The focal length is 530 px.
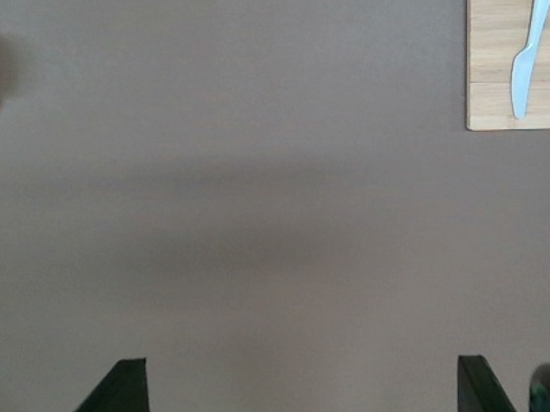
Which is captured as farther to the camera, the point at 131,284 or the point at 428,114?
the point at 131,284

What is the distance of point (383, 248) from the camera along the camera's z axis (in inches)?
25.30

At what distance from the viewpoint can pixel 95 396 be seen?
13.5 centimetres

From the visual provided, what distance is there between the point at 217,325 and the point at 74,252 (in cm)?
20.4

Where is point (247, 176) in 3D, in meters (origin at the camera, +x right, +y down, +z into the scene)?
(-0.031, -0.037, 0.647)

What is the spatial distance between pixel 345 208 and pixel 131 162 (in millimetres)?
268

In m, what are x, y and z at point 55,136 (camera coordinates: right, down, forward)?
(-0.266, -0.086, 0.671)

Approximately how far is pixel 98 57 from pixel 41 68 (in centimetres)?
7.2

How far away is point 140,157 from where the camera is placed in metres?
0.661

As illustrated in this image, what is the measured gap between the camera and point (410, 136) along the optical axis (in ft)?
1.995

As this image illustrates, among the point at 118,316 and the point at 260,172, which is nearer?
the point at 260,172

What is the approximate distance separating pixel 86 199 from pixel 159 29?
0.229 m

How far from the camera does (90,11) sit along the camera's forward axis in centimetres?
63.1

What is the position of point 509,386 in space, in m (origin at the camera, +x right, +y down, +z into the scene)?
(0.302, 0.233, 0.658)

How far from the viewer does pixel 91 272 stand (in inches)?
27.72

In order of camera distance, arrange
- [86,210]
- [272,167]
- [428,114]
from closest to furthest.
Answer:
[428,114], [272,167], [86,210]

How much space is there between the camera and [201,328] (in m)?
0.699

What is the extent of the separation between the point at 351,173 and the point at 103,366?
413 mm

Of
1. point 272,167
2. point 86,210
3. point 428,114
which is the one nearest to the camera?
point 428,114

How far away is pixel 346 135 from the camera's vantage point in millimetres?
619

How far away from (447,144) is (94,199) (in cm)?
43.8

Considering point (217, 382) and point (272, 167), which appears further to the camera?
point (217, 382)

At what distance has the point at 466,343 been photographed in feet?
2.145
